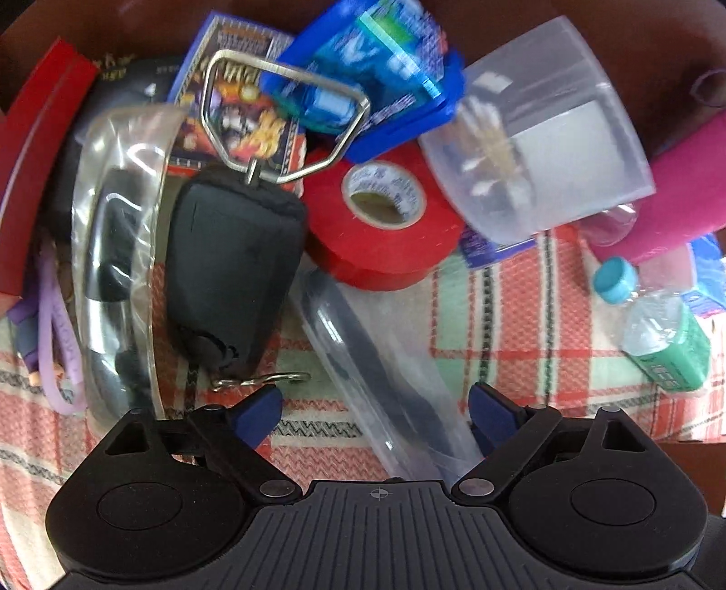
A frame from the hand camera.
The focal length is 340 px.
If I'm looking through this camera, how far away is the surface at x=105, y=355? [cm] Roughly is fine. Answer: 10
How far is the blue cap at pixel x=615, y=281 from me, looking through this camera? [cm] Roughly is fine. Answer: 18
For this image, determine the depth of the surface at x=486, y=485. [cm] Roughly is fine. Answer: 6
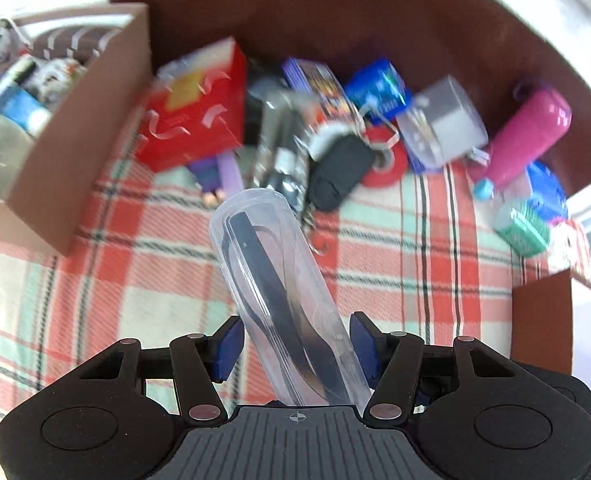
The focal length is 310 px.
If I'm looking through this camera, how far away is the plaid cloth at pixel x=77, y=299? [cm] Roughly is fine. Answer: 23
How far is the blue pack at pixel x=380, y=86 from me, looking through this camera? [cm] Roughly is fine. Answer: 30
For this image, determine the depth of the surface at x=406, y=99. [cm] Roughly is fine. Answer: 31
